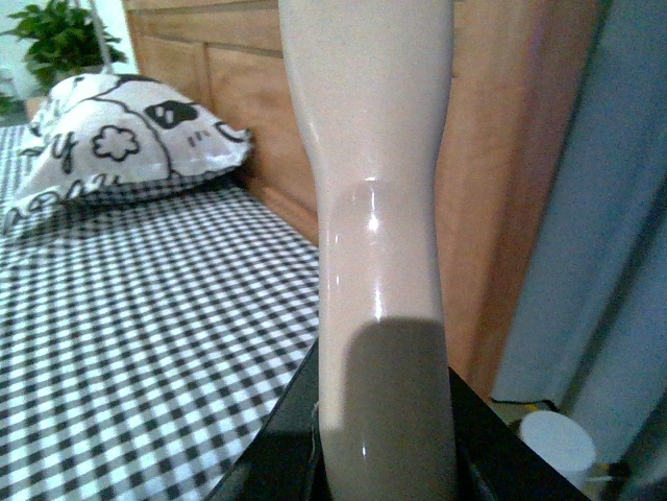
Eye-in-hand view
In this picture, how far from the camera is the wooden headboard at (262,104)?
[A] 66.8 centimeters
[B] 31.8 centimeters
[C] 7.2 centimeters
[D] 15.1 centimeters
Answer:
A
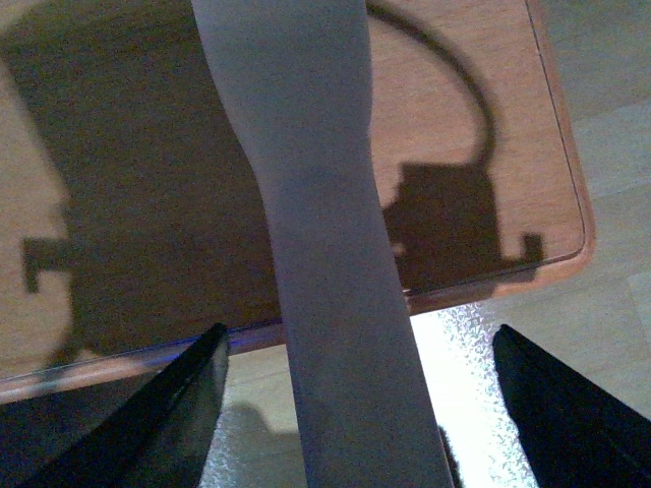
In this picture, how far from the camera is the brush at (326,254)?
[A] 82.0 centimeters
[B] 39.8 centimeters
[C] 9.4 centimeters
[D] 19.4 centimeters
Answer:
C
